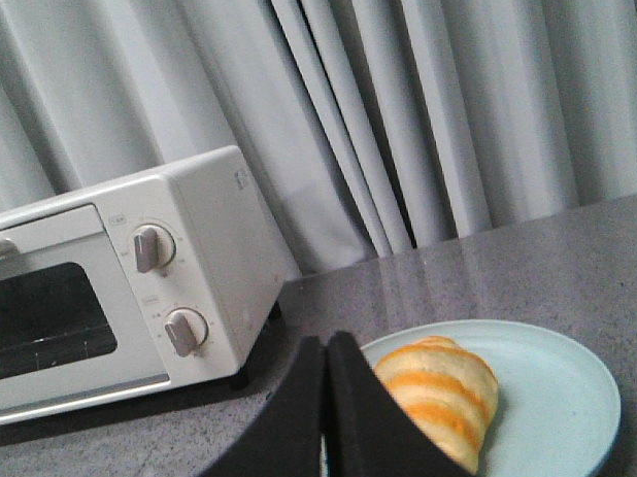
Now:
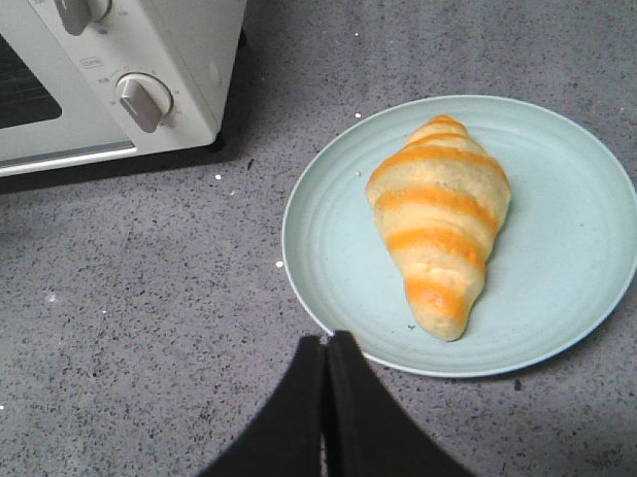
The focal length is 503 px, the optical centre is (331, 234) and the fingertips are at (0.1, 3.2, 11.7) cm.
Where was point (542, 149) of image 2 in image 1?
[529, 359]
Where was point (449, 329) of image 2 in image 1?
out of view
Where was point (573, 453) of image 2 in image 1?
out of view
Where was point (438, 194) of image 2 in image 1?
[423, 376]
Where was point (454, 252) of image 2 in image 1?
[440, 423]
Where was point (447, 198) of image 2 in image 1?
[432, 378]
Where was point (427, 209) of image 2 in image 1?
[414, 389]
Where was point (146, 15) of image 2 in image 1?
[198, 261]
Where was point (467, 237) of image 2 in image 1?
[453, 411]
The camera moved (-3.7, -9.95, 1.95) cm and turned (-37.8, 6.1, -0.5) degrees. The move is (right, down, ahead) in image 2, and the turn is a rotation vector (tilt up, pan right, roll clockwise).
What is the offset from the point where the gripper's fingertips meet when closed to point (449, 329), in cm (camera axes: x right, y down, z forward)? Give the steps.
In image 1: out of view, so can't triangulate
Estimated depth: about 26.3 cm
Right of the camera = (x - centre x) * depth / focal length = (449 - 331) * 26.3 / 503 = 6.2 cm
Down from the camera = (y - centre y) * depth / focal length = (329 - 234) * 26.3 / 503 = 5.0 cm
From the fingertips = (right, down, depth) - fingertips = (6.2, 5.0, 26.3) - (0.1, 3.2, 11.7) = (6.1, 1.8, 14.6) cm
Would the fingertips close on that exact spot? no
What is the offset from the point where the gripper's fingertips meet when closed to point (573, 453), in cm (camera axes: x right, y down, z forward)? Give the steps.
In image 1: out of view, so can't triangulate
Estimated depth: about 23.4 cm
Right of the camera: about 11.1 cm
Down from the camera: about 10.1 cm
From the fingertips = (right, down, depth) - fingertips = (11.1, 10.1, 23.4) - (0.1, 3.2, 11.7) = (11.0, 6.9, 11.7) cm
Would the fingertips close on that exact spot? no
